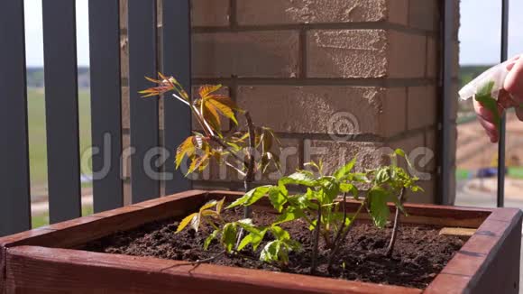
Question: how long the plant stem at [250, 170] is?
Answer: 18 centimetres end to end.

